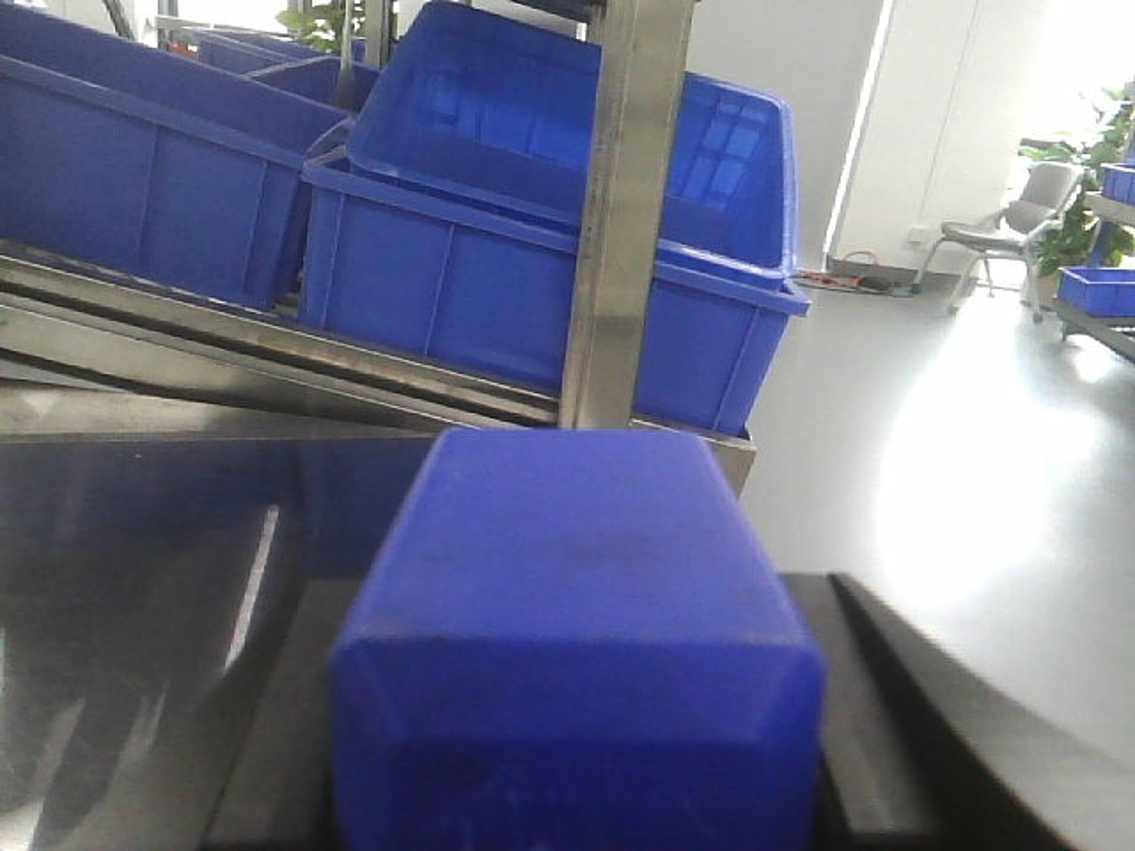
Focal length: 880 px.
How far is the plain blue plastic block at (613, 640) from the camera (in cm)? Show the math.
Actual span: about 3.9 cm
Opposite edges: (339, 640), (813, 640)
Span in pixels = 813 - 339 = 474 px
Distance = focal length * actual span / span in pixels = 880 * 3.9 / 474 = 7.2 cm
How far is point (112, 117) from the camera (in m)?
0.815
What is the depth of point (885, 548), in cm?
216.5
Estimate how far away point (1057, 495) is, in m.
2.588
